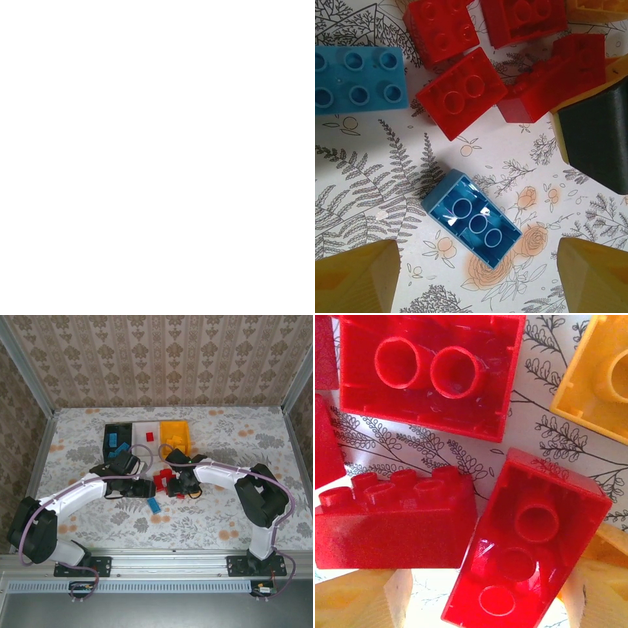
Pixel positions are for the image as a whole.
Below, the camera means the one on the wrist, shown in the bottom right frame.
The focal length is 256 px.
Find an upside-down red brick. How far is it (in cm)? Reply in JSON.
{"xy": [530, 553], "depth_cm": 8.0}
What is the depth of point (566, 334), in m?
0.080
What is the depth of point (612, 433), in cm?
6.5
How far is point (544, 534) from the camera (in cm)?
7.7
